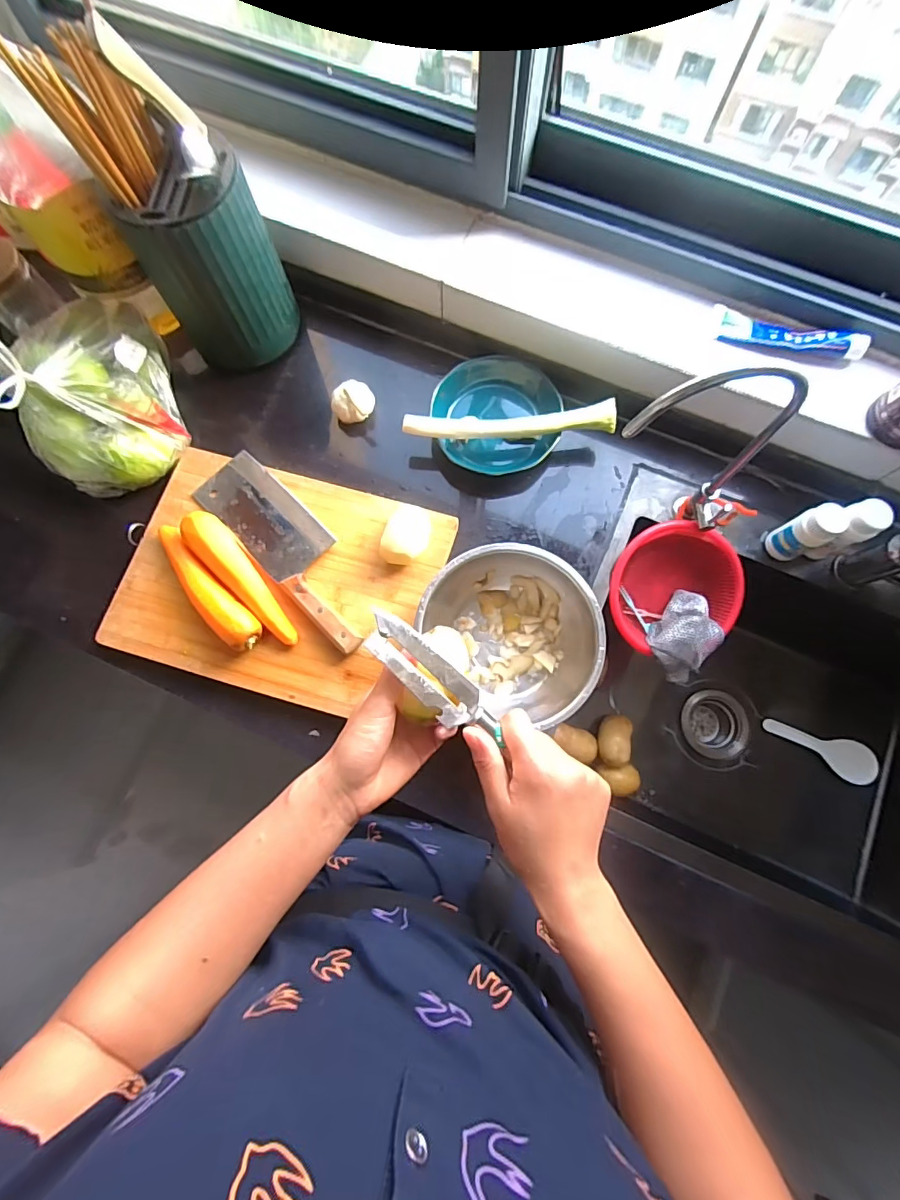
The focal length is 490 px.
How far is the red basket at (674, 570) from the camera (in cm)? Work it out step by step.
Opposite edges: (608, 588), (745, 587)
Actual span parallel to the image plane ≈ 17.7 cm
Span in the image = √((745 - 608)² + (588 - 587)²) = 137 px
Depth = focal length · actual span / span in the image = 490 · 17.7 / 137 = 63.3 cm
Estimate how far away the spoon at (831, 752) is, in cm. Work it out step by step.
Opposite edges: (767, 718), (872, 783)
Actual span parallel to the image plane ≈ 19.3 cm
Span in the image = √((872 - 767)² + (783 - 718)²) = 123 px
Depth = focal length · actual span / span in the image = 490 · 19.3 / 123 = 76.9 cm
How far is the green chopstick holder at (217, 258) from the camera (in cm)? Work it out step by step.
Opposite edges: (155, 113), (290, 350)
Actual span parallel to the image plane ≈ 33.1 cm
Span in the image = √((290 - 155)² + (350 - 113)²) = 273 px
Depth = focal length · actual span / span in the image = 490 · 33.1 / 273 = 59.4 cm
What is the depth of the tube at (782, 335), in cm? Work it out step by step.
Opposite edges: (717, 324), (866, 352)
Actual span parallel to the image plane ≈ 17.9 cm
Span in the image = √((866 - 717)² + (352 - 324)²) = 152 px
Depth = focal length · actual span / span in the image = 490 · 17.9 / 152 = 57.7 cm
